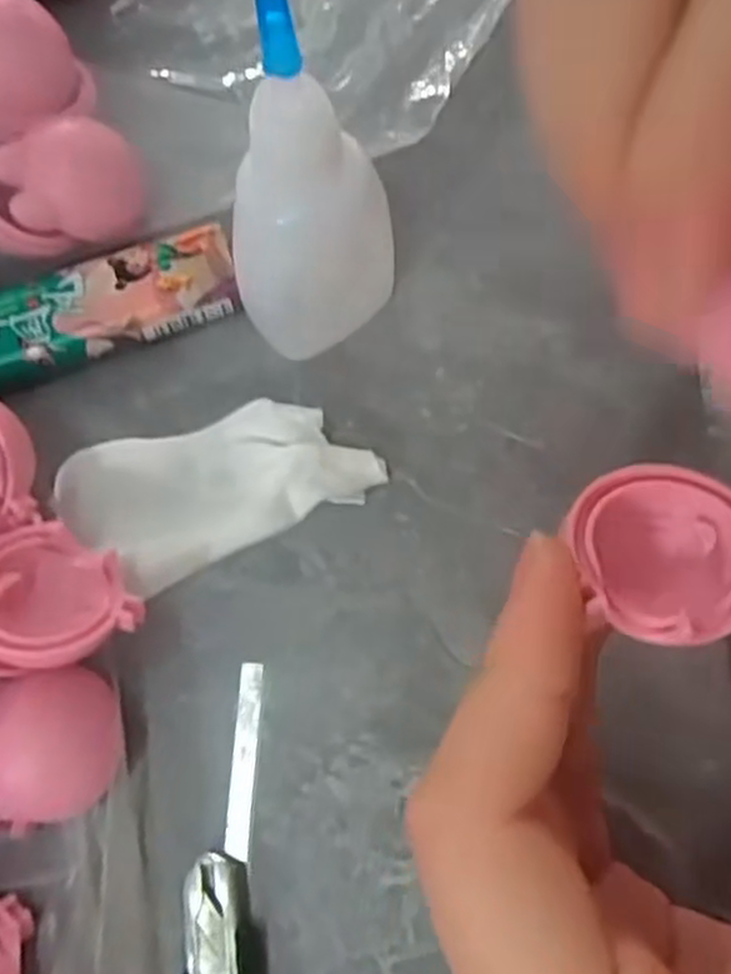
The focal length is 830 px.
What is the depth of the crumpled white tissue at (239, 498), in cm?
18.1
